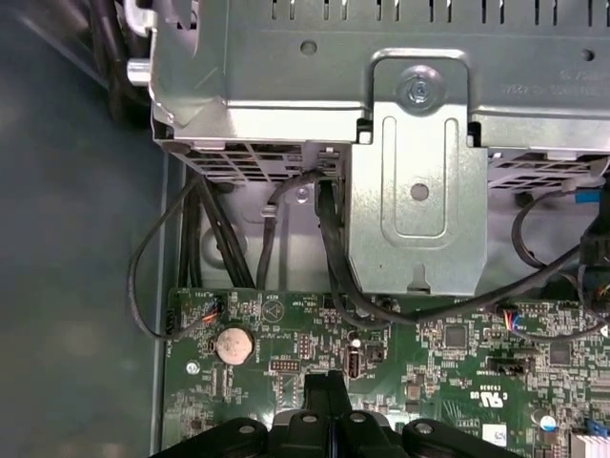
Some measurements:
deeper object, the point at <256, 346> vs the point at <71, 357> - The point at <256, 346>.
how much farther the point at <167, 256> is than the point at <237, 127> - 78 mm.
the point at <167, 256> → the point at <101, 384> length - 80 mm.
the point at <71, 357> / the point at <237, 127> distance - 99 mm.
